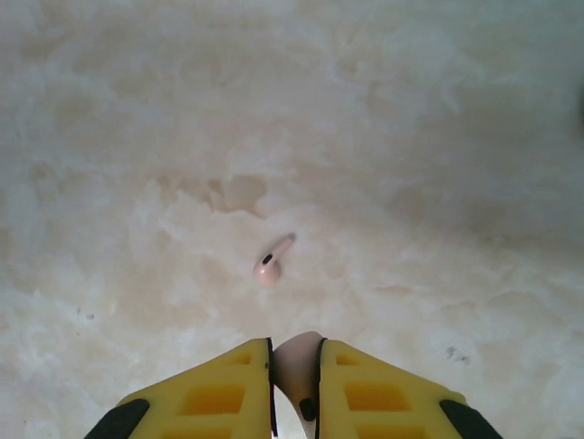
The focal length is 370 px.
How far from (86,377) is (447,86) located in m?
0.30

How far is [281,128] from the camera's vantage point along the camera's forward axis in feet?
0.78

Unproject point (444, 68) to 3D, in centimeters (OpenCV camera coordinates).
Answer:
(9.6, -9.5, 22.7)

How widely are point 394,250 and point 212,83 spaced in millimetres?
163

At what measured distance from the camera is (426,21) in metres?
0.23

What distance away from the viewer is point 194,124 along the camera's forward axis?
24.7cm

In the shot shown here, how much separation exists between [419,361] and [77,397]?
0.22 meters

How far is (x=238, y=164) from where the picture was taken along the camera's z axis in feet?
0.79

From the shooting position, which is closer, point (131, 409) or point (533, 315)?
point (131, 409)

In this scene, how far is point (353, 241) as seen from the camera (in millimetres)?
223

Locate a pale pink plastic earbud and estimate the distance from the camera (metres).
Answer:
(296, 363), 0.086 metres

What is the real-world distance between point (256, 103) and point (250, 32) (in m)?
0.05

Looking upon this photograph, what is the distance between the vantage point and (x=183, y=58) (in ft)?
0.83

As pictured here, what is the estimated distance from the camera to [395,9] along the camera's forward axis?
0.24 m

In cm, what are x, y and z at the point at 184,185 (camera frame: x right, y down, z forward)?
(-7.2, -2.3, 24.3)

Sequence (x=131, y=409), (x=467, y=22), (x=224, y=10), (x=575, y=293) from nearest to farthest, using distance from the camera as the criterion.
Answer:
(x=131, y=409) → (x=575, y=293) → (x=467, y=22) → (x=224, y=10)

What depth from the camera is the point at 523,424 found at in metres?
0.20
